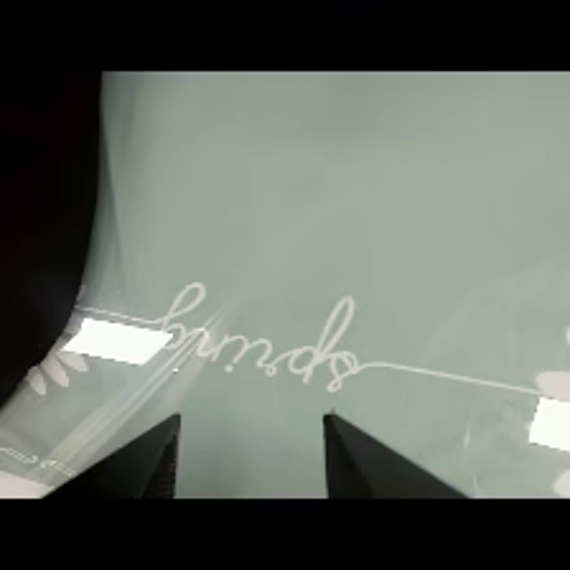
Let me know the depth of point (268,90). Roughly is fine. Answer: About 21 cm from the camera.
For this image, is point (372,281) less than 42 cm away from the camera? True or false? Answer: True.
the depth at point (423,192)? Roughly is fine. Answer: Looks like 20 cm.
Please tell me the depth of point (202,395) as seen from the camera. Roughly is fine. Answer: It's about 29 cm away.
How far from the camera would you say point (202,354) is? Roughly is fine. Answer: 28 cm, roughly.
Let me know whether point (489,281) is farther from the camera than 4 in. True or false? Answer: True.
